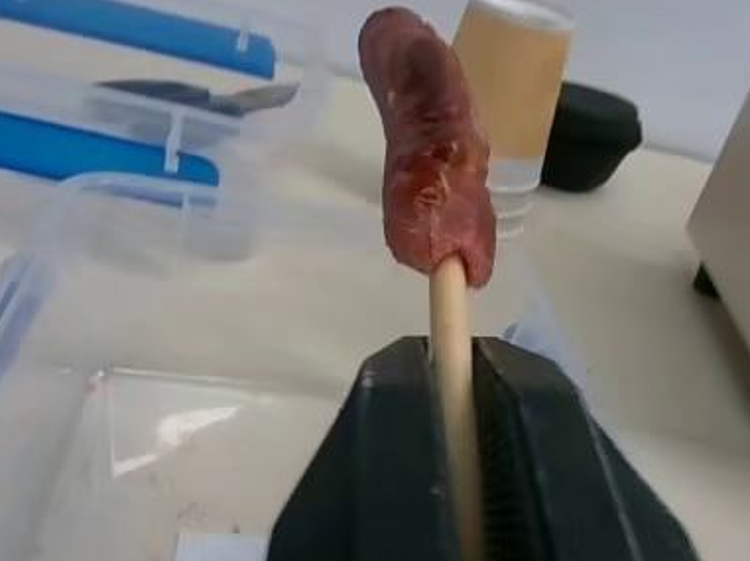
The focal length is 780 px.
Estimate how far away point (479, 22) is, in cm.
36.9
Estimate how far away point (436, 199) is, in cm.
11.4
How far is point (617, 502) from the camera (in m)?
0.06
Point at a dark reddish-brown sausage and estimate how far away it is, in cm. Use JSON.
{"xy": [439, 213], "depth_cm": 11.3}
